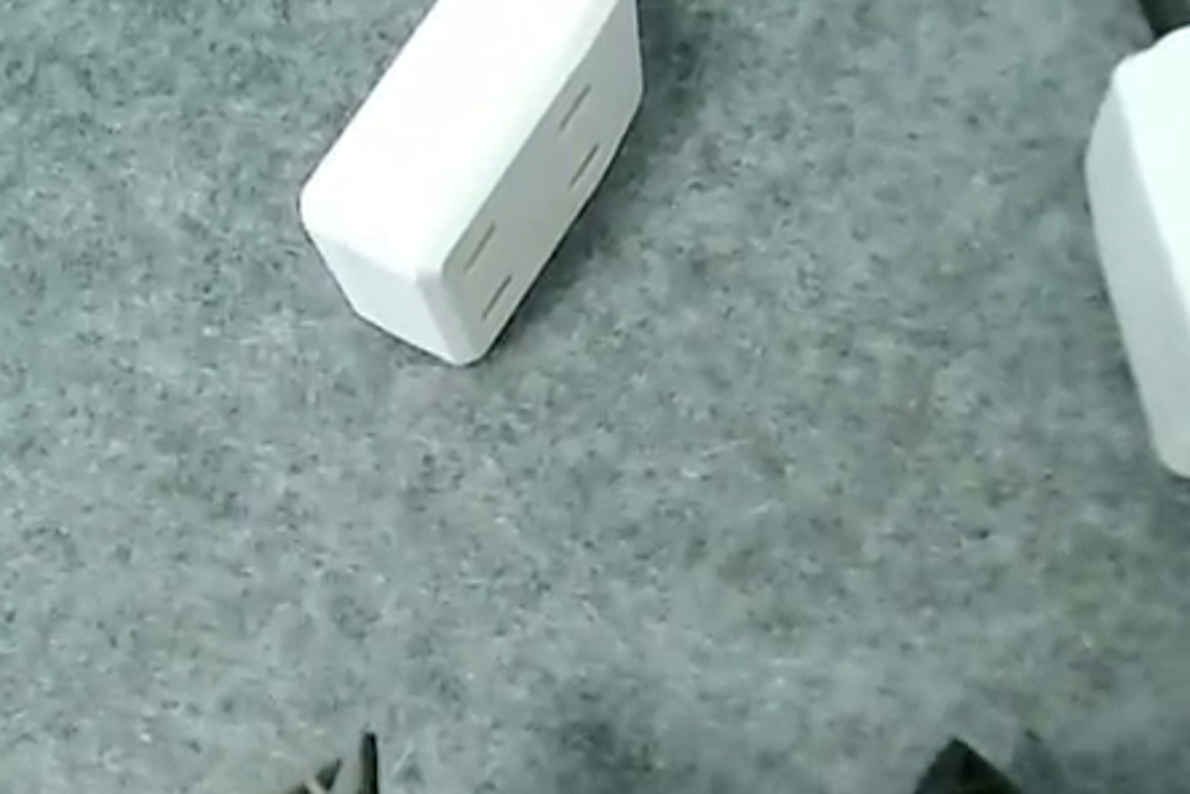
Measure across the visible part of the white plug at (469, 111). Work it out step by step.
True size ≈ 3.2 cm
Opposite edges: (394, 61), (590, 192)
Size in pixels = √((590 - 394)² + (192 - 61)²) = 236 px
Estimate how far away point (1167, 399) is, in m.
0.135
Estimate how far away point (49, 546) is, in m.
0.176
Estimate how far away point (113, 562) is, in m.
0.173
